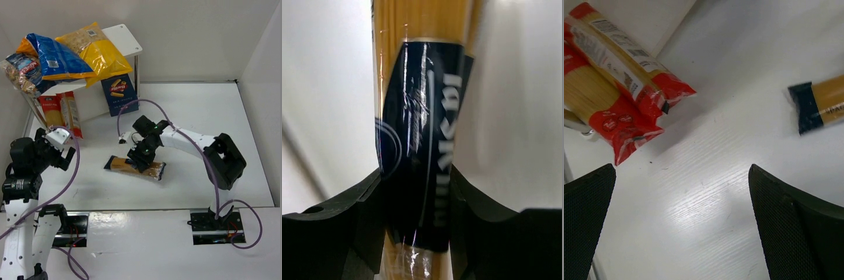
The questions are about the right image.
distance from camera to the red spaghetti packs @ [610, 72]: 34.0 centimetres.
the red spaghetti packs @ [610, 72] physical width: 7.1 centimetres.
